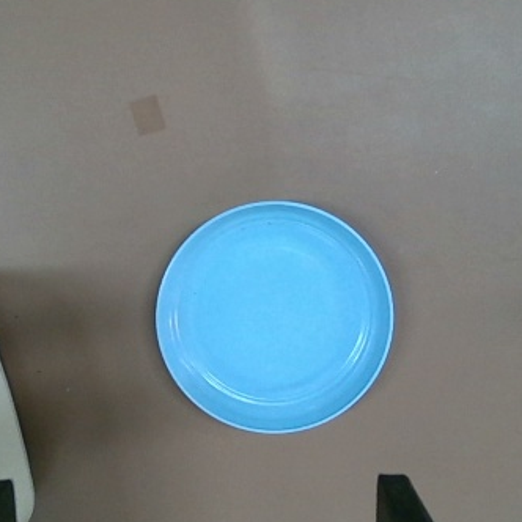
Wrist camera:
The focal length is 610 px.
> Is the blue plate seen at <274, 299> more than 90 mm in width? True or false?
true
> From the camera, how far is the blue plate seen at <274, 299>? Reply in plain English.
The distance from the camera to the blue plate seen at <274, 299> comes out to 523 mm.
